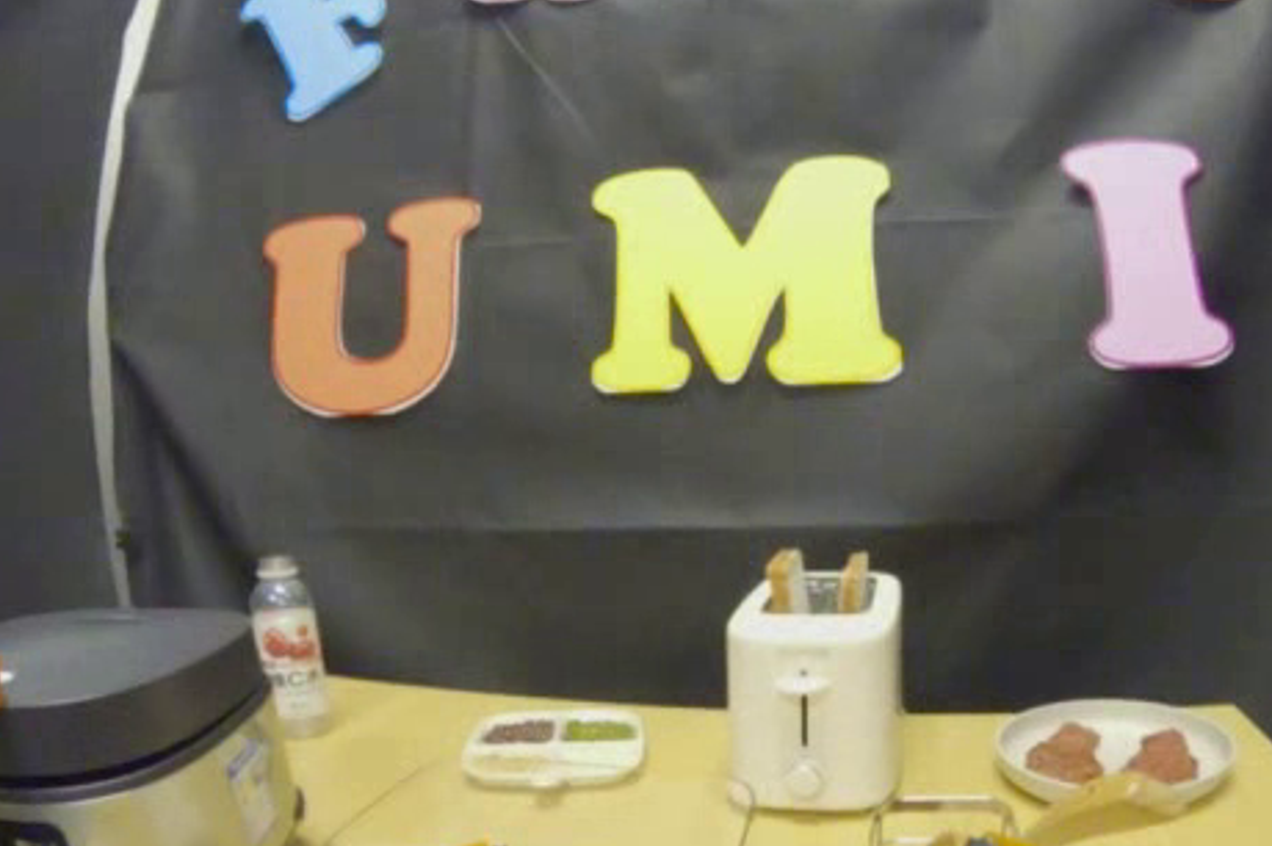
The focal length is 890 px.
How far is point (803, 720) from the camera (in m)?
0.606
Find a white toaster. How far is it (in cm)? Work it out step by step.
Location: (808, 656)
Edge pixels: (728, 692), (897, 692)
Apparent size = 897 - 728 = 169 px
True size ≈ 11.9 cm
Distance = focal length × true size / apparent size = 890 × 11.9 / 169 = 62.7 cm
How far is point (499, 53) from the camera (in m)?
0.969
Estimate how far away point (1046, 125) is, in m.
0.885
